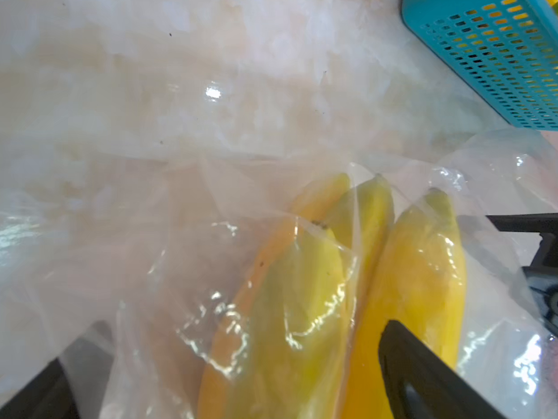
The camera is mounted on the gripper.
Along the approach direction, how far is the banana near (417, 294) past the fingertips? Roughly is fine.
2 centimeters
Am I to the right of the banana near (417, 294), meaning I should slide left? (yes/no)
No
